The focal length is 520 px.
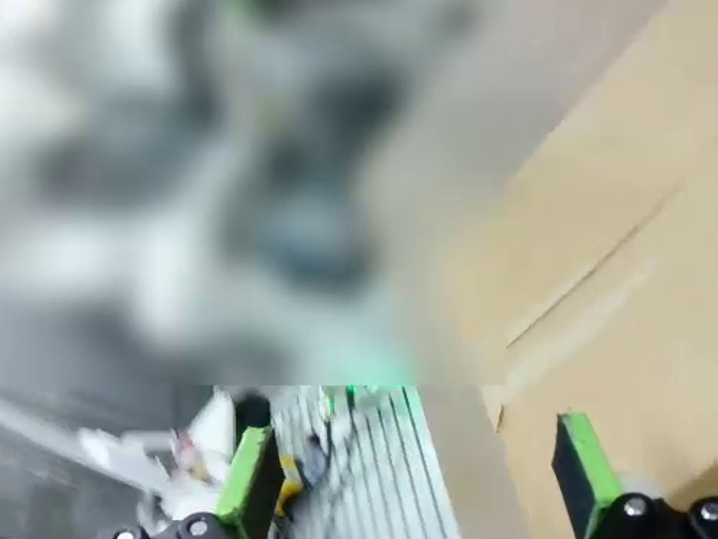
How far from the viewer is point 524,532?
345 mm

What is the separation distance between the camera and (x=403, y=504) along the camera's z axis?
2.091 ft

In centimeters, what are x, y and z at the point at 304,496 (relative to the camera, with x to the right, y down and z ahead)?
(-9.5, 37.8, 82.1)

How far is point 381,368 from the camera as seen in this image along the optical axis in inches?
30.95

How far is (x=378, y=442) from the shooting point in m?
0.735

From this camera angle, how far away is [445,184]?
0.631 m

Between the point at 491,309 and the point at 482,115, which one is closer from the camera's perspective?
the point at 491,309

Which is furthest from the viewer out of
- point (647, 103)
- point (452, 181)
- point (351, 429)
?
point (351, 429)

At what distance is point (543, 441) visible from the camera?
26.4cm

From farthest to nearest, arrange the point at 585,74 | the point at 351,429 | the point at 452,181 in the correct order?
the point at 351,429
the point at 452,181
the point at 585,74

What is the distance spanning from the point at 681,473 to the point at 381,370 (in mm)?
611

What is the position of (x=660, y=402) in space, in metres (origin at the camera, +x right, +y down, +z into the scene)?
(0.141, 0.062, 0.213)

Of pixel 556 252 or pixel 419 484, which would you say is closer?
pixel 556 252

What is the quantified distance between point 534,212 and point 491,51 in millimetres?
429

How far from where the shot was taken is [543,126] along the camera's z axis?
522 millimetres

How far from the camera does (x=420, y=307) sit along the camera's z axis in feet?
1.870

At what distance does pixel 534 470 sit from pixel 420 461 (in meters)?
0.411

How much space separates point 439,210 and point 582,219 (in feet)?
1.057

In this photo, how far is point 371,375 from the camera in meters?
0.783

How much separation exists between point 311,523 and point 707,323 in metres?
0.734

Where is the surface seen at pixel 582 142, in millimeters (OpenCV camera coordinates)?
(149, -87, 325)

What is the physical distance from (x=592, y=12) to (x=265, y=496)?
61.4 centimetres

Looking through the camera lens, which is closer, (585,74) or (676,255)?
(676,255)
